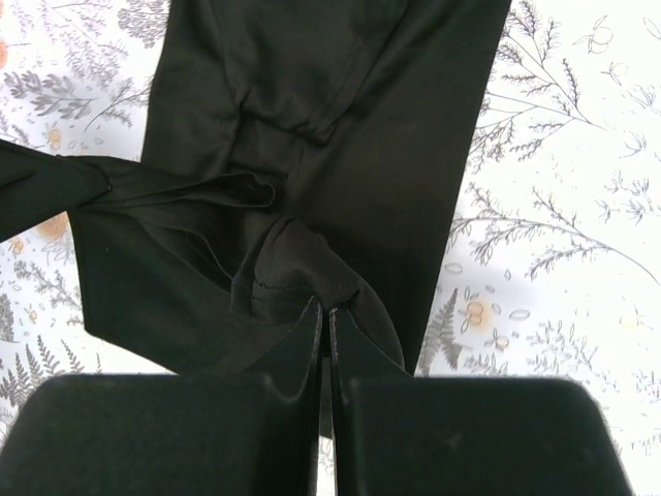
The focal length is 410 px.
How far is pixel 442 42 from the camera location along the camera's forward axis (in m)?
0.232

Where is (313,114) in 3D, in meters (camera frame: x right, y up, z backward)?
(-0.011, 0.085, -0.249)

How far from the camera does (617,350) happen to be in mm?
217

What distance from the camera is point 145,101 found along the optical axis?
1.024 feet

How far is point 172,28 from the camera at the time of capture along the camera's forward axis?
0.284m

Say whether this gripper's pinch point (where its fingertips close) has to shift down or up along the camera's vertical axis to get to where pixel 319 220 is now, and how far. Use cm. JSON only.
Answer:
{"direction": "up", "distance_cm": 4.0}

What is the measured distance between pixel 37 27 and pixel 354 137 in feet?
1.014

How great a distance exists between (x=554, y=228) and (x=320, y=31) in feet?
0.598

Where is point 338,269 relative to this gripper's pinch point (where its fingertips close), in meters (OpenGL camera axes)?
(0.004, 0.012, -0.019)

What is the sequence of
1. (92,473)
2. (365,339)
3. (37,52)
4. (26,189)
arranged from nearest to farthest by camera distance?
(92,473), (365,339), (26,189), (37,52)

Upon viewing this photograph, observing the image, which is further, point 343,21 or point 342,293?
point 343,21

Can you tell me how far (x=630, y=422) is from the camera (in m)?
0.217

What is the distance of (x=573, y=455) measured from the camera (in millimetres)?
30

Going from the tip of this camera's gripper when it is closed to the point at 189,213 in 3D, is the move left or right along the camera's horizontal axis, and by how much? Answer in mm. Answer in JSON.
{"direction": "left", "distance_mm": 79}

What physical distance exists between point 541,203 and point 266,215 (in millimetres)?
157

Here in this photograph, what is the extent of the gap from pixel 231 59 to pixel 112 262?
16.4 centimetres

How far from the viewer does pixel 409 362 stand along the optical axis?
251 mm

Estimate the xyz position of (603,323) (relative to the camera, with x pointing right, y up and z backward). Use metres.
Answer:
(0.149, -0.039, -0.219)

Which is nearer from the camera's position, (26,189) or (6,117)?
(26,189)

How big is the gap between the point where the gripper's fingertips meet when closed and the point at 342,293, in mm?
8

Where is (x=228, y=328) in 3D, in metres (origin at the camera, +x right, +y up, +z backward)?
(-0.069, -0.051, -0.273)

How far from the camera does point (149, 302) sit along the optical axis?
0.288 meters

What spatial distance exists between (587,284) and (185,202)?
22.9 centimetres

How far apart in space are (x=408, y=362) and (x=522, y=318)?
71 millimetres

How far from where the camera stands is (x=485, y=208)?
0.772 ft

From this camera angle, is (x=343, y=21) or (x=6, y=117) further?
(x=6, y=117)

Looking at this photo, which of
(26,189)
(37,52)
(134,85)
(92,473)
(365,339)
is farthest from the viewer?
(37,52)
